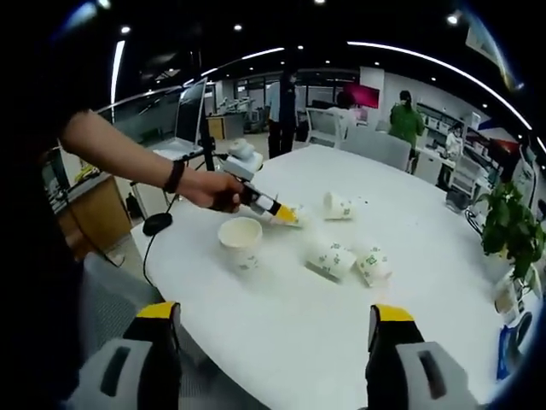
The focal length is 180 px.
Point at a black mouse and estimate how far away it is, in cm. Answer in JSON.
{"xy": [158, 221], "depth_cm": 43.6}
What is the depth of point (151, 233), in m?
0.42
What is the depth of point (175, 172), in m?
0.26
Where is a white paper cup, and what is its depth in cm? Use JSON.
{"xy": [240, 234], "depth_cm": 29.2}
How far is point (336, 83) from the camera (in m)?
3.67
